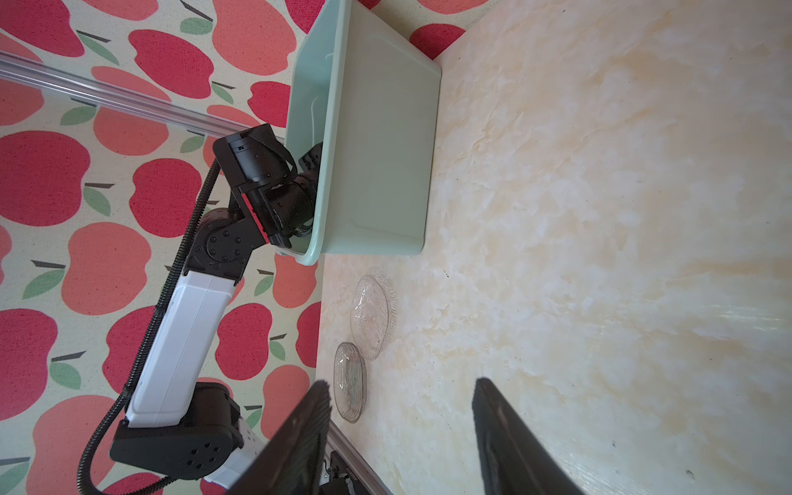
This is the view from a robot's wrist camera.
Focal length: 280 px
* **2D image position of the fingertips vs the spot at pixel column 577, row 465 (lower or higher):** higher
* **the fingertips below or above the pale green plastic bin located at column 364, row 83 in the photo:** below
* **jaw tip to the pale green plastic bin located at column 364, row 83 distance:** 36.9 cm
